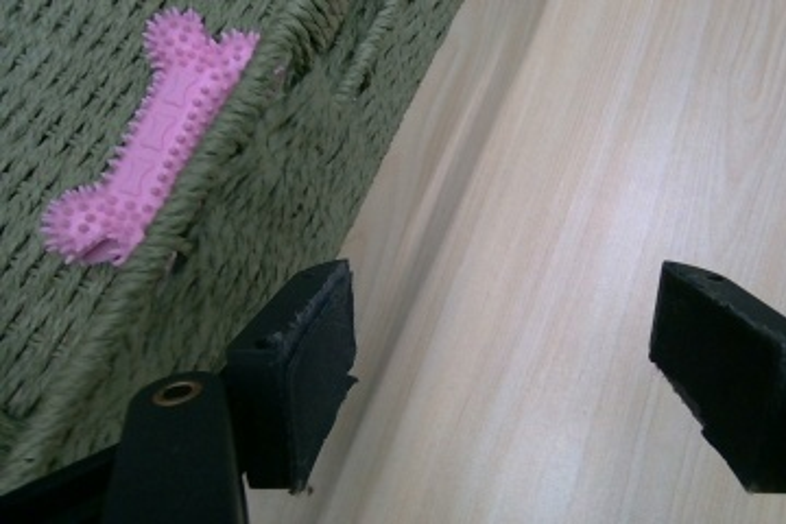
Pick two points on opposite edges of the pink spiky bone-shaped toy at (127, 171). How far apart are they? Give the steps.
Real size ≈ 10.8 cm
Edge pixels: (80, 260), (204, 30)
Size in the image = √((204 − 80)² + (260 − 30)²) = 261 px
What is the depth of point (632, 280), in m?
0.231
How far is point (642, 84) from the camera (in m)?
0.253
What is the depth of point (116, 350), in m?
0.095
